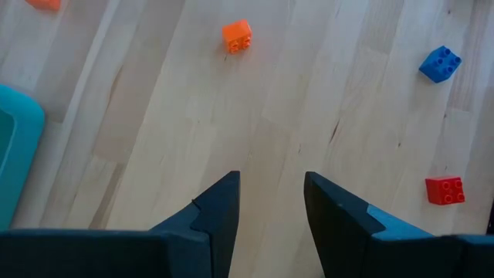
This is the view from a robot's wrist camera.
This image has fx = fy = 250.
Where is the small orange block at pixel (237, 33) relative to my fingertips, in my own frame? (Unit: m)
left: 0.026m / up: 0.076m / forward: 0.240m
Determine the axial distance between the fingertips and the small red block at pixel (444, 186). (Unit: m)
0.178m
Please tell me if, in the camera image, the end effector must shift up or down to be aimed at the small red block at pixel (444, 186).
down
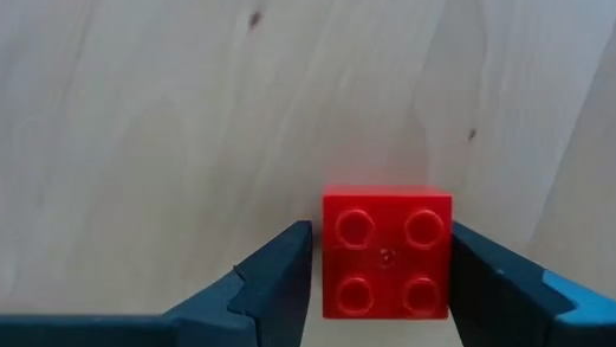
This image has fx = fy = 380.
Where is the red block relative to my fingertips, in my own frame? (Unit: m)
right: 0.003m / up: 0.011m / back: 0.010m
